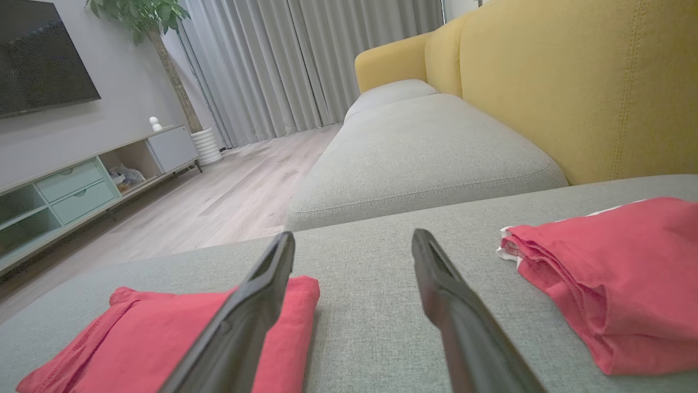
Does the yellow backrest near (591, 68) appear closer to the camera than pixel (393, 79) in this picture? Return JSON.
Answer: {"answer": true}
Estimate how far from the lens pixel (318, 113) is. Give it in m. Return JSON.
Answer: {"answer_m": 3.66}
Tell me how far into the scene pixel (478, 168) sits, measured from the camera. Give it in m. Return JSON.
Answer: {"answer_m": 0.53}
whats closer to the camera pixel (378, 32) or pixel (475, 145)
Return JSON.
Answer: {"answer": "pixel (475, 145)"}
